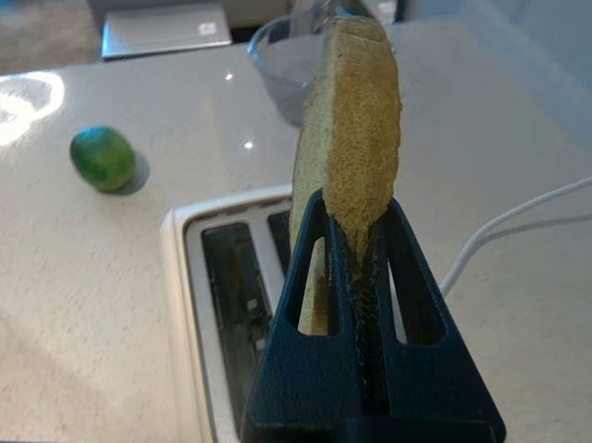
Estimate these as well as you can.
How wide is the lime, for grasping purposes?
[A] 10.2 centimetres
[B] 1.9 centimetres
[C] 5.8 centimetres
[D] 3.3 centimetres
[C]
